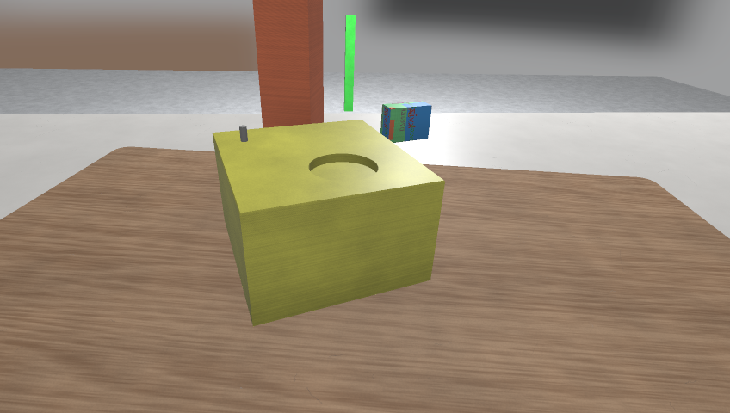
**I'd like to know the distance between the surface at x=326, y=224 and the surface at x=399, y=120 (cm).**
32

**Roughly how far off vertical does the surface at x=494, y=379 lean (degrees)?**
90

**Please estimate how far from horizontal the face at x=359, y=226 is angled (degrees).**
90

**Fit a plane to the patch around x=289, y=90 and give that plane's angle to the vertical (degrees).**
0

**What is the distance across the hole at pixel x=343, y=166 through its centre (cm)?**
4

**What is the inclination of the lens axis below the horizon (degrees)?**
29

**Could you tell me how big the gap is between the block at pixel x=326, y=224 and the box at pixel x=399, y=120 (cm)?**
16

